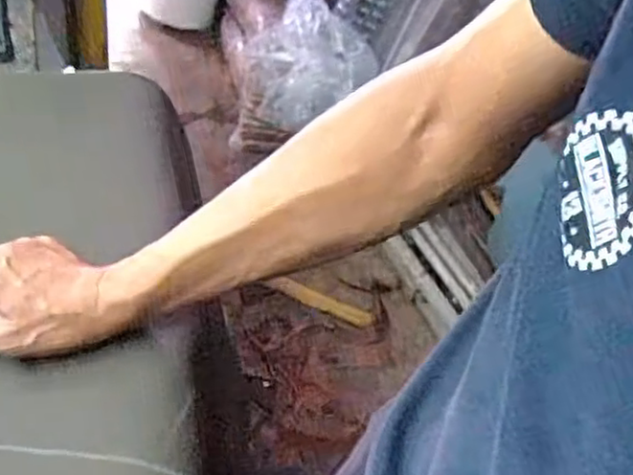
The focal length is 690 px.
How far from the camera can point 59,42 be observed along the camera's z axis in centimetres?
126.0

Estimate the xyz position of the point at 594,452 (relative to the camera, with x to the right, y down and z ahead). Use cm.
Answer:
(9.9, 7.8, 26.2)

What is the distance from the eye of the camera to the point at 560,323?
0.917 feet

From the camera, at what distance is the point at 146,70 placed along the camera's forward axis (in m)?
2.122

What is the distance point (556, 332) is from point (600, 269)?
0.122ft

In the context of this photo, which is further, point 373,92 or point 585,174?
point 373,92

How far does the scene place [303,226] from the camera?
40.3 centimetres

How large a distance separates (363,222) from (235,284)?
9.2 centimetres

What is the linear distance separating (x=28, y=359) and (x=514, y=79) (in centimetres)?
33.4

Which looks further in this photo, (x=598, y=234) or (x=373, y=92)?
(x=373, y=92)

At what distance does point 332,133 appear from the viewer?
15.86 inches

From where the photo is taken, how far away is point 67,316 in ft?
1.383

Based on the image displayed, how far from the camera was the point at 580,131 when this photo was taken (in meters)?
0.273

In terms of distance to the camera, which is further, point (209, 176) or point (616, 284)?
point (209, 176)

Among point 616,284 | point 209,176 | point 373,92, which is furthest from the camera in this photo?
point 209,176

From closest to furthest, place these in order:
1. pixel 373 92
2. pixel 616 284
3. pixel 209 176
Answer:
pixel 616 284 < pixel 373 92 < pixel 209 176

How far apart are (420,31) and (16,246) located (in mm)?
1638

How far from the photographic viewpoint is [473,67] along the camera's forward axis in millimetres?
338

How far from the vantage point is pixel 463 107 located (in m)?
0.352

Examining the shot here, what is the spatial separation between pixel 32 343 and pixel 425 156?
10.45 inches

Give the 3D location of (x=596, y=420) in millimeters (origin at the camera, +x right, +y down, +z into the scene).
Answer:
(99, 66, 260)

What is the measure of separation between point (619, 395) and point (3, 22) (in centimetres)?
73.4

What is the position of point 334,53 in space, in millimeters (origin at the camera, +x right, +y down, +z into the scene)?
(37, -475, 1802)
